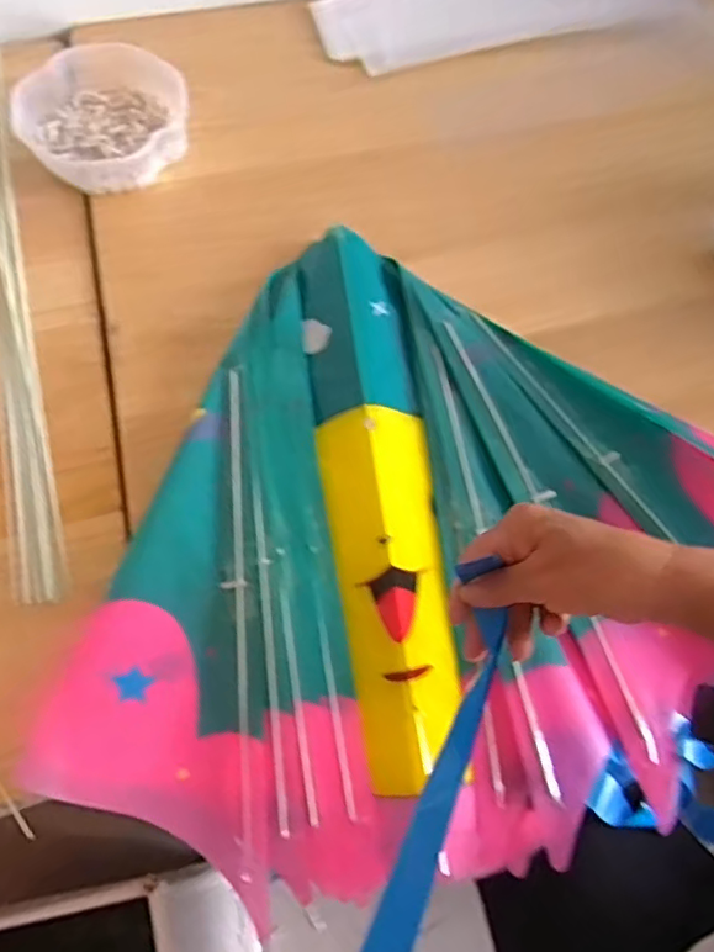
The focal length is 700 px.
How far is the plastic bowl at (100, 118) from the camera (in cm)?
68.0
